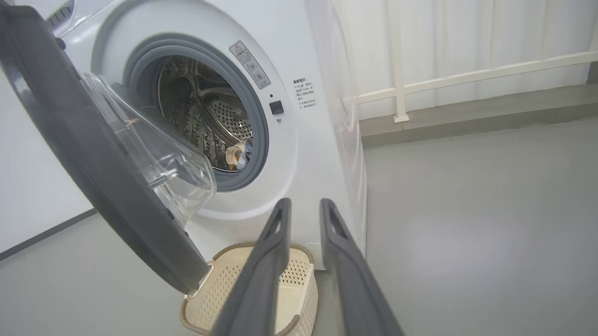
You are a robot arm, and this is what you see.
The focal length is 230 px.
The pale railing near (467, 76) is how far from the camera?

Roughly 108.8 cm

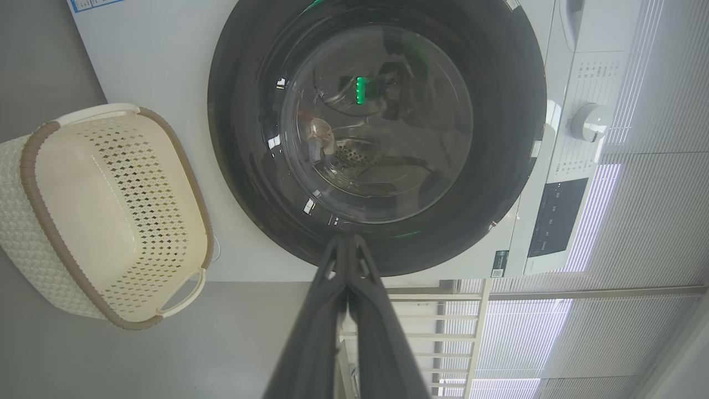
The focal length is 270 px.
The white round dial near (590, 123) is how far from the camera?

Roughly 39.4 cm

